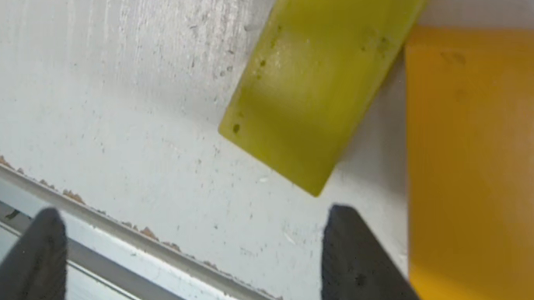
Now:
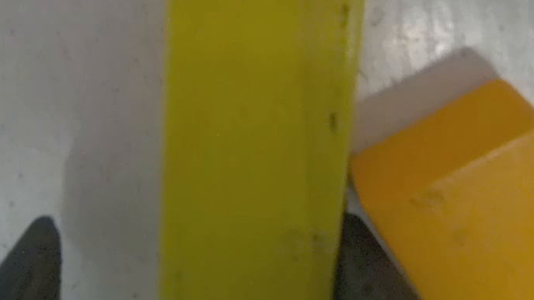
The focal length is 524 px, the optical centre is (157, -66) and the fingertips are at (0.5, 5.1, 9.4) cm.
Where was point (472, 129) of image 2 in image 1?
[505, 41]
